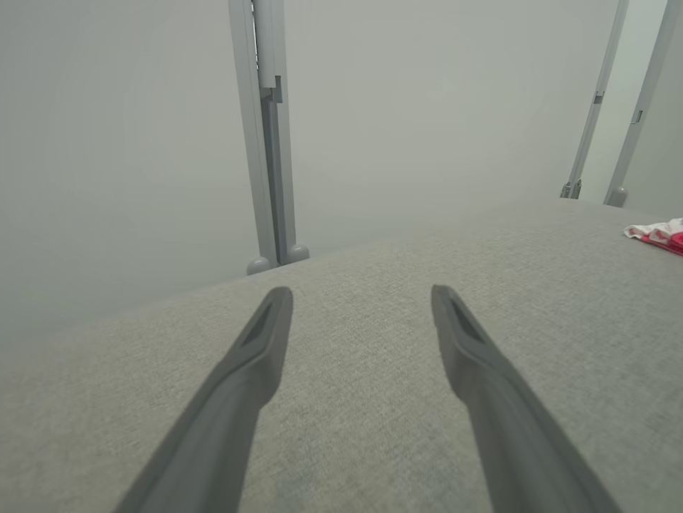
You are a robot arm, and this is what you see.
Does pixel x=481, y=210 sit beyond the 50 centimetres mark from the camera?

Yes.

